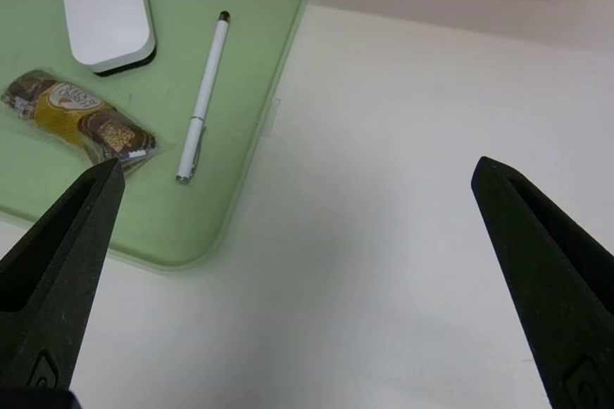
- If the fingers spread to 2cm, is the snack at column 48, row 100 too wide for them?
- yes
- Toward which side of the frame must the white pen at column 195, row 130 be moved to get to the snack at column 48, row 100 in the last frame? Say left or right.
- left
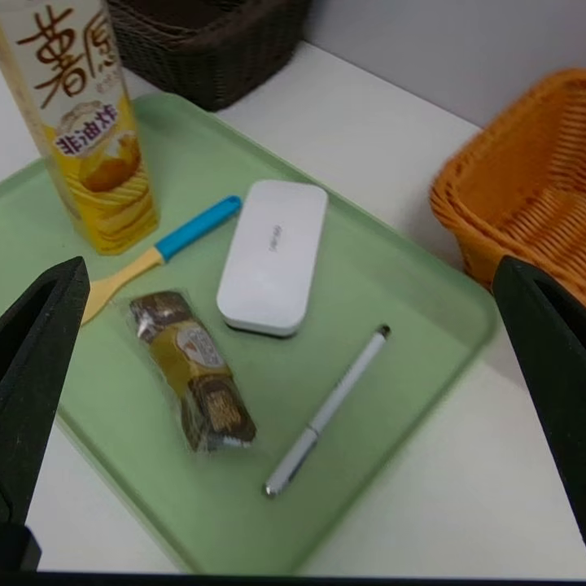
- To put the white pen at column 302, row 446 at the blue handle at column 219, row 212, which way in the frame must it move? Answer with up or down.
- up
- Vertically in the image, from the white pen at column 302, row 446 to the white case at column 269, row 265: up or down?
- up
